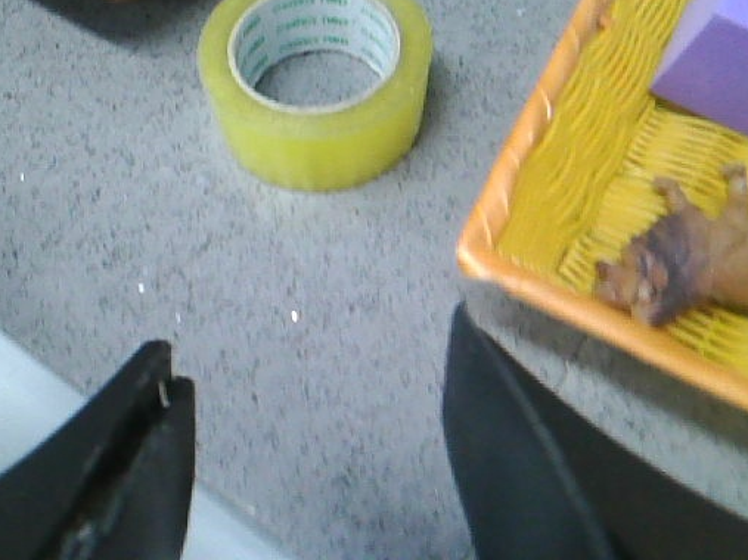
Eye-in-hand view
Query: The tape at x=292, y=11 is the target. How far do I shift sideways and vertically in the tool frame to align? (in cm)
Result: In the end effector's frame, pointing the fingers straight at the tape at x=292, y=11 calls for a shift of 0.8 centimeters left and 2.5 centimeters up.
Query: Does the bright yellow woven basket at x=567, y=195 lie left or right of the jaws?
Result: right
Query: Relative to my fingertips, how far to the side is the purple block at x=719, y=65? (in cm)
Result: From here, 17.7 centimeters right.
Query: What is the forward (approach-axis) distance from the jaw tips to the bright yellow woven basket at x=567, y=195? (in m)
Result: The bright yellow woven basket at x=567, y=195 is 0.189 meters ahead.
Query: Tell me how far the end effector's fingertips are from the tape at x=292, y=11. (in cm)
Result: Looks like 28.8 centimeters.
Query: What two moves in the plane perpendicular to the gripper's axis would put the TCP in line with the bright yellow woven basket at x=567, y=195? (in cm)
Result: To center the bright yellow woven basket at x=567, y=195 on the tool axis, the gripper moves 10.8 centimeters right and 3.9 centimeters down.
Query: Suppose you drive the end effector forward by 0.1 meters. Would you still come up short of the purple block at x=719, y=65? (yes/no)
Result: yes
